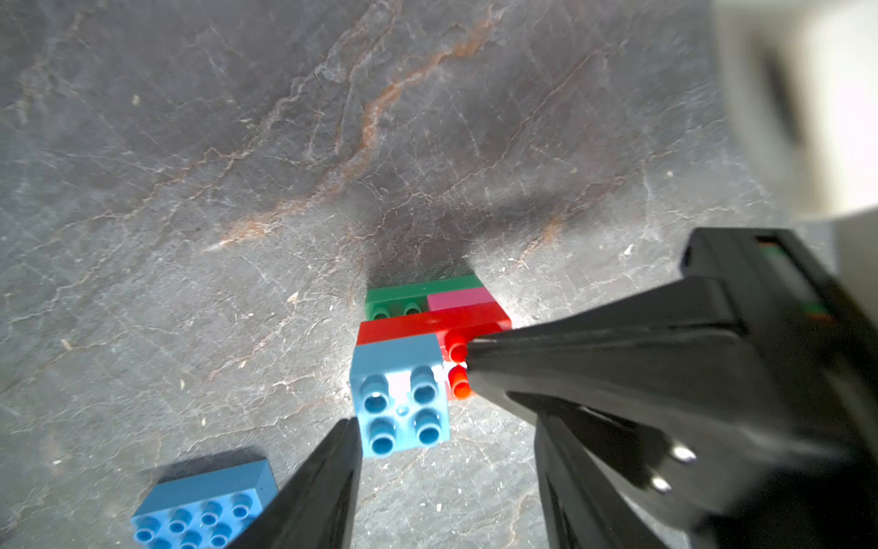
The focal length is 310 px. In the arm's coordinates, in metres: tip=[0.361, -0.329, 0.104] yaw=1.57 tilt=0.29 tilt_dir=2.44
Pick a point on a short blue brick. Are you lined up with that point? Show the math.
Short blue brick: at (398, 378)
Where the gripper would land: (437, 415)
Gap right in the picture ~ -0.013 m
Gap up in the picture ~ 0.014 m
Picture right, in the arm's axes = (cos(yaw), sin(yaw)) = (cos(1.57), sin(1.57)) = (0.001, 1.000)
Picture up, in the arm's axes = (-sin(yaw), cos(yaw)) = (-1.000, 0.001)
Move = gap right * picture right + gap up * picture up = -0.013 * (0.001, 1.000) + 0.014 * (-1.000, 0.001) = (-0.014, -0.013) m
New position = tip + move = (0.361, -0.329) + (-0.014, -0.013) = (0.347, -0.342) m
Length of the move = sqrt((-0.014)**2 + (-0.013)**2) = 0.019 m
Lined up (within 0.02 m)? 0.019 < 0.02, so yes
